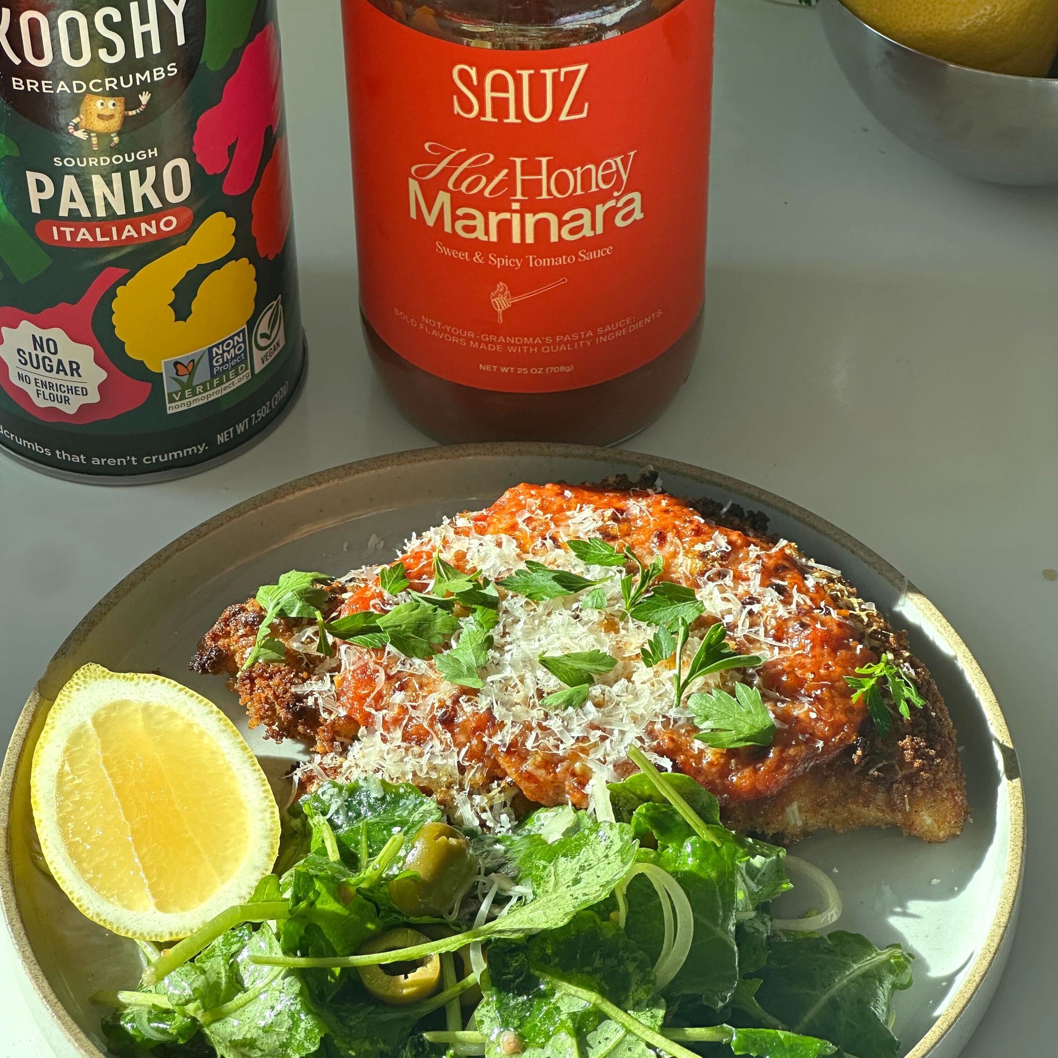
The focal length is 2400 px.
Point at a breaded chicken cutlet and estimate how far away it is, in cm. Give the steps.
Pixel: (625, 675)
Edge pixels: (207, 632), (942, 707)
Size in pixels = sqrt((942 - 207)**2 + (707 - 632)**2) = 739 px
True size ~ 18.1 cm
Distance from the camera = focal length * true size / size in pixels = 2400 * 18.1 / 739 = 58.8 cm
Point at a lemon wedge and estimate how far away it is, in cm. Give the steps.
Pixel: (149, 804)
Edge pixels: (77, 671), (210, 916)
Size in pixels = sqrt((210 - 77)**2 + (916 - 671)**2) = 279 px
True size ~ 6.6 cm
Distance from the camera = focal length * true size / size in pixels = 2400 * 6.6 / 279 = 56.8 cm
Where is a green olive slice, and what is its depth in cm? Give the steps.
Pixel: (432, 872)
Edge pixels: (408, 916), (457, 830)
Size in pixels = sqrt((457 - 408)**2 + (916 - 830)**2) = 99 px
True size ~ 2.2 cm
Distance from the camera = focal length * true size / size in pixels = 2400 * 2.2 / 99 = 53.3 cm
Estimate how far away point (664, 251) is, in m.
0.65
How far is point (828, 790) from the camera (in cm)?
58.4
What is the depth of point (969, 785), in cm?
59.5
